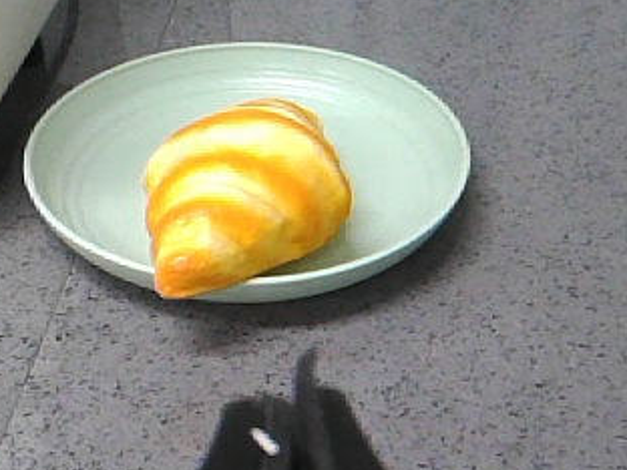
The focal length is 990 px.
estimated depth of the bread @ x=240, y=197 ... 0.355m.
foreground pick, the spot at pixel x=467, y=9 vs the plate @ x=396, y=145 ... The plate @ x=396, y=145.
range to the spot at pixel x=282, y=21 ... 0.601m.
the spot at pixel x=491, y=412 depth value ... 0.354m.
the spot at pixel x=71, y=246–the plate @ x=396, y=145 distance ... 0.164m.
